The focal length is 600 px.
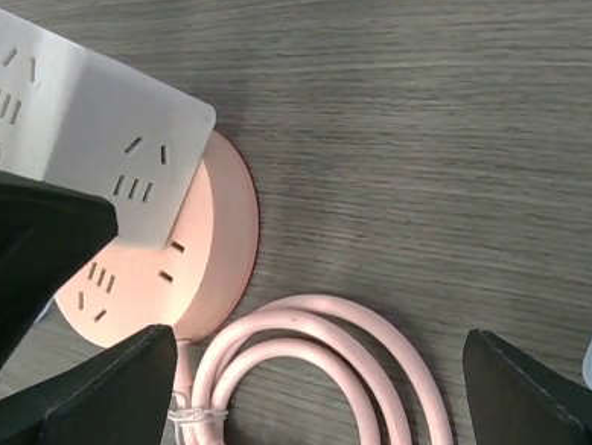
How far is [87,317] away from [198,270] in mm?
64

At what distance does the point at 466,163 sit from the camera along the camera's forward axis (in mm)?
201

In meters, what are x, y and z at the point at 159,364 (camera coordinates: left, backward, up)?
(0.031, -0.137, -0.033)

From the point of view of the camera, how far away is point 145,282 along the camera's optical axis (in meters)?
0.236

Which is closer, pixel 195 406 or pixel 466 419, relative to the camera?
pixel 466 419

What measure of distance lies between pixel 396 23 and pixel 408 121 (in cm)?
3.7

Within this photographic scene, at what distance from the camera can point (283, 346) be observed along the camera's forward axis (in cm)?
22.5

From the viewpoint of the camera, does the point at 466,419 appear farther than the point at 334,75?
No

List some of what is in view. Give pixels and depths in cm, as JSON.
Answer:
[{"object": "coiled pink lead", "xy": [312, 308], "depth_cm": 22.0}]

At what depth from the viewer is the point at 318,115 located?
0.235 metres

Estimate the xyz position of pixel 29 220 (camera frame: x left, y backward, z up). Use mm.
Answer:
(64, -148, 0)

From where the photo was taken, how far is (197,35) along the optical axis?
0.903 feet

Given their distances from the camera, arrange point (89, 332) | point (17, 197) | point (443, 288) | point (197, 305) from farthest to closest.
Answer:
1. point (89, 332)
2. point (197, 305)
3. point (443, 288)
4. point (17, 197)

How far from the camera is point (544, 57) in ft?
0.627

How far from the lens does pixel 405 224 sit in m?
0.210

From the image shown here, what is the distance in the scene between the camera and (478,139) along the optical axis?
200 millimetres

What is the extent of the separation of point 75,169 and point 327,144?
3.61 inches

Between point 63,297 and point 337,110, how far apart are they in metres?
0.143
